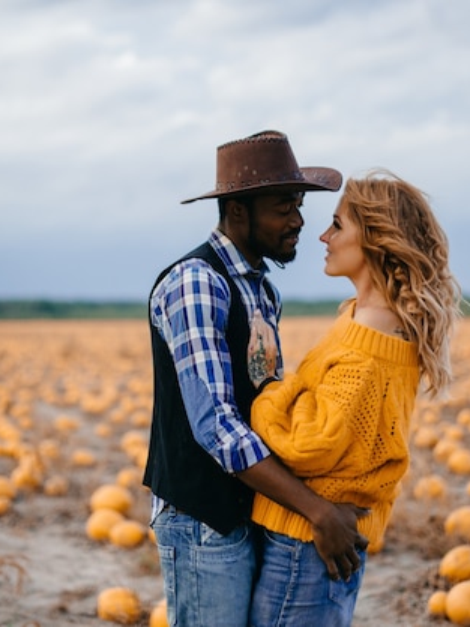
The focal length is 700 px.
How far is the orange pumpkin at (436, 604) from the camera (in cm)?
453.5
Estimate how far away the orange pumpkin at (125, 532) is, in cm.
631.8
